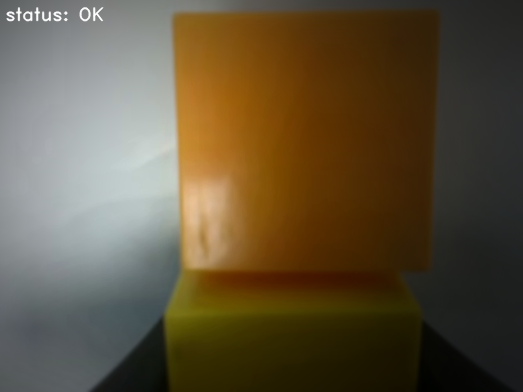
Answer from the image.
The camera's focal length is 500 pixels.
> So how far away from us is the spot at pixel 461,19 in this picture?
0.123 metres.
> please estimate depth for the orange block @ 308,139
0.091 metres.
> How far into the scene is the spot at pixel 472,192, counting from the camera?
0.128 metres.
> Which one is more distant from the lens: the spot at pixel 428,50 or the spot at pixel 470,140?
The spot at pixel 470,140.
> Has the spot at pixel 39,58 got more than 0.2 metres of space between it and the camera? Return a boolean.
False
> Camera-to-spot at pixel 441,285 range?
0.133 metres.
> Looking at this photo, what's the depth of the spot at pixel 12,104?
0.132 metres.
